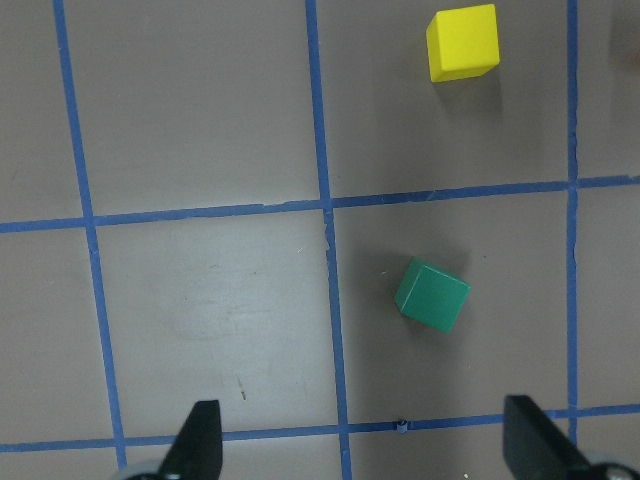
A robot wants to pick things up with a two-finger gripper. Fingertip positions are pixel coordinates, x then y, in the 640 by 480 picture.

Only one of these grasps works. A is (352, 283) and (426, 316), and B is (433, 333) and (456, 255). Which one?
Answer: B

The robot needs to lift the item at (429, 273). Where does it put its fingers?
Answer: [[410, 322], [447, 257]]

